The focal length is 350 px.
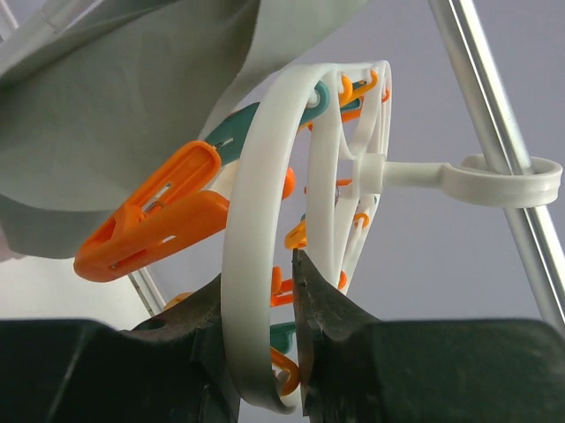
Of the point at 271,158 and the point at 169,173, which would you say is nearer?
the point at 271,158

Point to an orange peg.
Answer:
(154,221)

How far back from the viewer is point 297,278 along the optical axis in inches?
4.39

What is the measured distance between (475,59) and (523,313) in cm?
43.5

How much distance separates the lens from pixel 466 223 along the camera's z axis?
0.455m

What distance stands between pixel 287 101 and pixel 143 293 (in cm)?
59.8

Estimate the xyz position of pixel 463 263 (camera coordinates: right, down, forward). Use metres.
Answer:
(0.244, 0.067, 0.474)

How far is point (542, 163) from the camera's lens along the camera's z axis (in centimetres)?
18.0

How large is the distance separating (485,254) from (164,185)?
466 millimetres

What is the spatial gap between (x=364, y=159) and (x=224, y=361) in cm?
15.2

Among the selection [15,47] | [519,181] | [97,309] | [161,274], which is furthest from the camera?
[161,274]

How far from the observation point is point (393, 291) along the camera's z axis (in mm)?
517

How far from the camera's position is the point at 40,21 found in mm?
306

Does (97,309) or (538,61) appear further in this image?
(97,309)

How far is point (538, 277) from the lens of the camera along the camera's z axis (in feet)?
0.632

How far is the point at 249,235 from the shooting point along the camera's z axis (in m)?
0.084

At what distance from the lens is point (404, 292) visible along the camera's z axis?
0.512m

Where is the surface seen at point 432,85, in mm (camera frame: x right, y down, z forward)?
(177, -153, 414)
